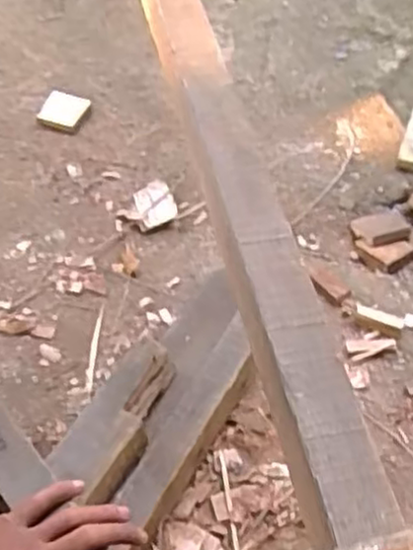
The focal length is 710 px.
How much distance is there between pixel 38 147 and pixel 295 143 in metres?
0.35

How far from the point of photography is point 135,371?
0.69 metres

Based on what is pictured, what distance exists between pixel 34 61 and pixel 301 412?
91.7cm

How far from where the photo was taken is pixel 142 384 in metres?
0.69

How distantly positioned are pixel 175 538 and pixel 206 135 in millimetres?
355

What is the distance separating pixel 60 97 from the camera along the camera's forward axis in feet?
3.57

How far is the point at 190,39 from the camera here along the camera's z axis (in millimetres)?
622

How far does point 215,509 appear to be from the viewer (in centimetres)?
66.6

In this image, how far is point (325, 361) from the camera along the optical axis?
1.293 ft

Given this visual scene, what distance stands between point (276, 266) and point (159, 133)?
636 mm

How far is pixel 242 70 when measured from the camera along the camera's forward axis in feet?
3.68

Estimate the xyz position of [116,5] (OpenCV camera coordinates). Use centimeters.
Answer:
(-13.8, -41.9, 125.7)

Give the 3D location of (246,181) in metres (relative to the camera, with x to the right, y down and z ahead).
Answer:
(0.028, -0.061, 0.502)

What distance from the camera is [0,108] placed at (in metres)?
1.09

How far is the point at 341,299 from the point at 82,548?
445 mm

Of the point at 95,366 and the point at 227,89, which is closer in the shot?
the point at 227,89

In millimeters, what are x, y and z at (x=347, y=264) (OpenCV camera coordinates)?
(174, -12, 885)

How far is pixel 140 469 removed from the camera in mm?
658

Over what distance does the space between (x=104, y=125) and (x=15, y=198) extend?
0.581 ft
